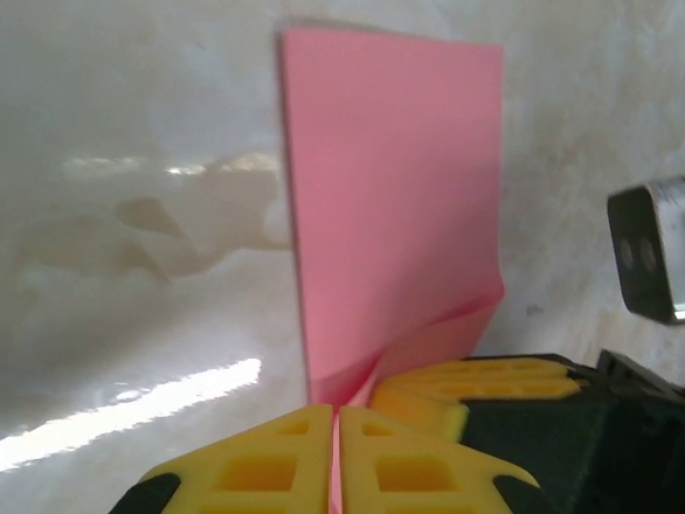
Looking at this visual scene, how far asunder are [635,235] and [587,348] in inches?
5.67

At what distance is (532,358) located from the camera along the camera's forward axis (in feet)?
0.51

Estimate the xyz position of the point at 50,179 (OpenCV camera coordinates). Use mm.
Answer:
(-58, -15, 90)

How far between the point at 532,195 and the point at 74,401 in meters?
0.18

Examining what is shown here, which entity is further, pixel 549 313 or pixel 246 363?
pixel 549 313

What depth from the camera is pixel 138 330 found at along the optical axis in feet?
0.35

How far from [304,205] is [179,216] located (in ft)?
0.11

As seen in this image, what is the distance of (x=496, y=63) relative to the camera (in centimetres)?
16.5

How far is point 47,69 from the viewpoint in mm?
86

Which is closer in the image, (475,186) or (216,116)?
(216,116)

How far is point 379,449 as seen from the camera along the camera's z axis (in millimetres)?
72

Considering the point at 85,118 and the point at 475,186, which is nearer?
the point at 85,118

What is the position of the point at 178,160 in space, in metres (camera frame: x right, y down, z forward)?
(-0.037, -0.022, 0.104)

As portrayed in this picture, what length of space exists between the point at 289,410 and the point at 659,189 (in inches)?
4.69

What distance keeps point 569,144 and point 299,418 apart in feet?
0.60

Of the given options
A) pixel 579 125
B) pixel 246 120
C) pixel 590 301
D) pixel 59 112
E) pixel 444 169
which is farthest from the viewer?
pixel 590 301

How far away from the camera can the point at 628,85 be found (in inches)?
9.07

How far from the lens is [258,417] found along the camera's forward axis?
132 millimetres

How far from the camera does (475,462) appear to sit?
0.07 metres

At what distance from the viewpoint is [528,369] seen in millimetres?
144

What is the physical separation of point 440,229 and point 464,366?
0.05 meters

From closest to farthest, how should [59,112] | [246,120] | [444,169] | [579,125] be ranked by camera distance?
1. [59,112]
2. [246,120]
3. [444,169]
4. [579,125]

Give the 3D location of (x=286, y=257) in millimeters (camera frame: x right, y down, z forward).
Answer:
(-15, 0, 127)
